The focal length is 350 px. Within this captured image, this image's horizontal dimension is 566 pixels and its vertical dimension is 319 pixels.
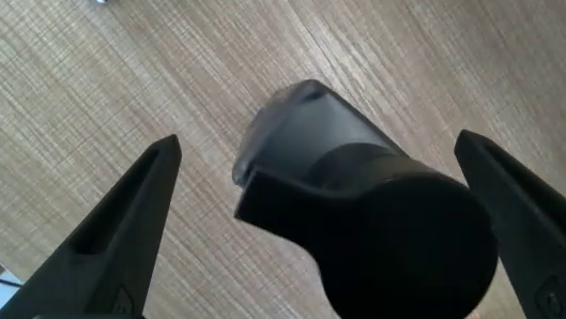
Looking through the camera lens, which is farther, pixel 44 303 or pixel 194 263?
pixel 194 263

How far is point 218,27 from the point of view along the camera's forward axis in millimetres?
177

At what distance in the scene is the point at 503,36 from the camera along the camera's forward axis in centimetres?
18.0

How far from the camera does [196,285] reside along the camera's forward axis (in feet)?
0.67

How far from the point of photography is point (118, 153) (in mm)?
187

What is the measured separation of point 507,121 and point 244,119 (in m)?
0.14

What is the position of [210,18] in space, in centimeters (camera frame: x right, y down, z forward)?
(-3.6, -7.1, 17.6)

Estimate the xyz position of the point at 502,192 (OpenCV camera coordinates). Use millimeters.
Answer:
(61, 9, 96)

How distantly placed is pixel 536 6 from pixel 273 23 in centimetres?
13.7

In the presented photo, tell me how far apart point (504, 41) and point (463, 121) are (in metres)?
0.05

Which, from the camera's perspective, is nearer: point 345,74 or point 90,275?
point 90,275

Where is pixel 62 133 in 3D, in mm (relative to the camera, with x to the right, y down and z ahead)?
(-115, -14, 183)

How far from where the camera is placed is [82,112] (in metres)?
0.18

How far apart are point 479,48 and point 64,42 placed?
8.33 inches

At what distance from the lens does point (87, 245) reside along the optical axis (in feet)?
0.26

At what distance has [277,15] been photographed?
6.92 inches

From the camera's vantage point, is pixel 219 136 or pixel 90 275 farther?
pixel 219 136

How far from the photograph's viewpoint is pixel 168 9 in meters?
0.17

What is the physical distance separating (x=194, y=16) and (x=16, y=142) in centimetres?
11.3

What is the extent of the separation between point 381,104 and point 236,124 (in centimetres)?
7.7

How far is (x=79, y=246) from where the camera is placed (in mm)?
78
